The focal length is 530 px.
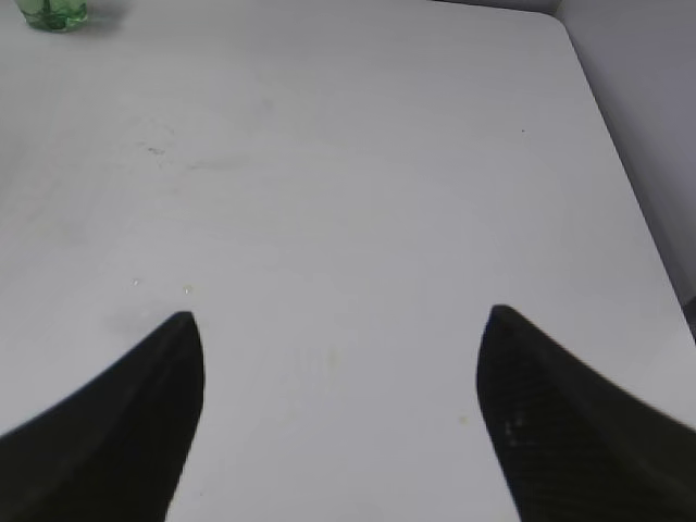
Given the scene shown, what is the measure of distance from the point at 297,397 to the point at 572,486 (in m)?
0.256

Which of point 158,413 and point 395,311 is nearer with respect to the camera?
point 158,413

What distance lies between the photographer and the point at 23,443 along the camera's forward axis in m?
0.071

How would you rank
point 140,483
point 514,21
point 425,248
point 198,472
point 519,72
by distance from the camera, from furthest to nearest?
point 514,21 → point 519,72 → point 425,248 → point 198,472 → point 140,483

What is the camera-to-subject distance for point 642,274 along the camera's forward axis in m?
0.404

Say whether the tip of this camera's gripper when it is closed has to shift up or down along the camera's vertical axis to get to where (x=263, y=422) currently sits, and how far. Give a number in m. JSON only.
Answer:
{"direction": "down", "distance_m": 0.080}

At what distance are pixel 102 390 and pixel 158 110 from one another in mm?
419

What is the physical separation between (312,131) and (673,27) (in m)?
0.322

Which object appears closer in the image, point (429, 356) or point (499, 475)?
point (499, 475)

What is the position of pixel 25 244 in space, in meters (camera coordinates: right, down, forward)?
(-0.221, 0.002, 0.367)

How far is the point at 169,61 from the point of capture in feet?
1.651

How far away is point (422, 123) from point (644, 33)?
0.730ft

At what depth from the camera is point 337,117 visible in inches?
18.83

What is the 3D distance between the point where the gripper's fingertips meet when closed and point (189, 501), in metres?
0.213

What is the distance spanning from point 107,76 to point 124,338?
266 mm

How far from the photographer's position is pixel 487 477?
305mm

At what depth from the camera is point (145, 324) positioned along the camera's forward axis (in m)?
0.340

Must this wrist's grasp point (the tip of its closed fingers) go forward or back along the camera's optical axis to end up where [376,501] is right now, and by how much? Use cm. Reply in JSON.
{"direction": "forward", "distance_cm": 17.1}

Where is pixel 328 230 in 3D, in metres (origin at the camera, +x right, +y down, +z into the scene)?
(-0.016, -0.008, 0.401)

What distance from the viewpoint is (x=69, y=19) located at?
1.686ft

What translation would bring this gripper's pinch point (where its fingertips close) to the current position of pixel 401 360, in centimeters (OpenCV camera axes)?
(3.4, 5.1, 22.2)

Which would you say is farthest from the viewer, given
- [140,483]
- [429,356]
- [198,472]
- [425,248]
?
[425,248]

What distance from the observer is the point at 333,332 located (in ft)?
1.148

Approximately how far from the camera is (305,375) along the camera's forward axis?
1.084 ft

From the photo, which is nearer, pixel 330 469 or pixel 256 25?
pixel 330 469

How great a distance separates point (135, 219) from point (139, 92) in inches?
5.68

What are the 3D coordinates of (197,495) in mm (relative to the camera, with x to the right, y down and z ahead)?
(-81, 135, 285)
